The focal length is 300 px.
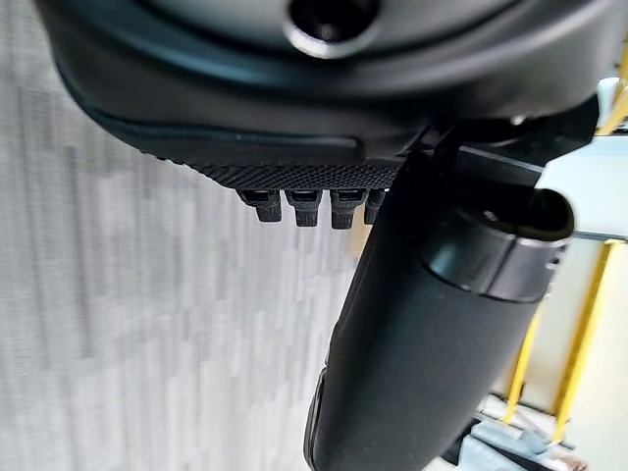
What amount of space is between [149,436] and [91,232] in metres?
0.576

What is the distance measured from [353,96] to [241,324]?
1.047 m

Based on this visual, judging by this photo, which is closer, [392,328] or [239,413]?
[392,328]

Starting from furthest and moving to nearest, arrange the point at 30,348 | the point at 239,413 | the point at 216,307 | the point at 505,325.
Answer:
the point at 239,413
the point at 216,307
the point at 30,348
the point at 505,325

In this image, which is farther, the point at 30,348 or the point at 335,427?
the point at 30,348

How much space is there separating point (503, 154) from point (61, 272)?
2.476 ft

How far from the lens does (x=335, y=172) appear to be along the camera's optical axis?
0.086 metres

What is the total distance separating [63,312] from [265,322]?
24.36 inches

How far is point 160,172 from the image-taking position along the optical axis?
2.242 feet

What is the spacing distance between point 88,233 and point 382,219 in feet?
2.379

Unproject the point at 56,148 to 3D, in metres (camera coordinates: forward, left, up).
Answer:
(0.524, 0.495, 0.182)

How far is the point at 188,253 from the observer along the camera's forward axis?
79.0 cm

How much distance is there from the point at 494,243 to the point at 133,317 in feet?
2.731

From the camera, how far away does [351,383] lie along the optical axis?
73mm

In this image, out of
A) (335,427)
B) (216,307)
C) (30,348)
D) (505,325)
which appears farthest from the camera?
(216,307)

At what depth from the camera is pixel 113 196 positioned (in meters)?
0.615

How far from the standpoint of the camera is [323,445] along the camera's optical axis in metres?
0.088

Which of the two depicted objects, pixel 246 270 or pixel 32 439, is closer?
pixel 32 439

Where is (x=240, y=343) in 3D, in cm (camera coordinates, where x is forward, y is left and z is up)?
(102.2, 31.0, -32.7)

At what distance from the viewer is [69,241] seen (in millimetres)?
567

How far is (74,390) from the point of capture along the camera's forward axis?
62.0 centimetres

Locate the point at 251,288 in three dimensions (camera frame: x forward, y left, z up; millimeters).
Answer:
(1014, 271, -137)

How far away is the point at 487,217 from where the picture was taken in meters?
0.053
